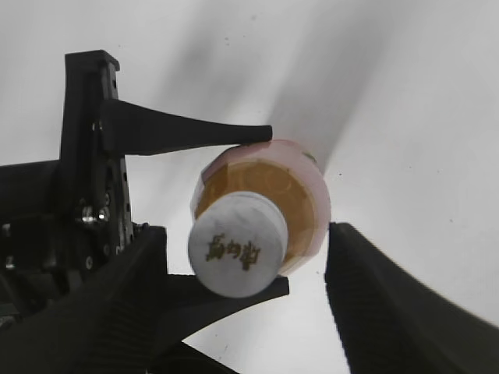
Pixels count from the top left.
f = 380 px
Input: Tell me whether the hand should shift up or down, as the wrist camera sees it, to point at the bottle.
Output: Up in the wrist-cam view.
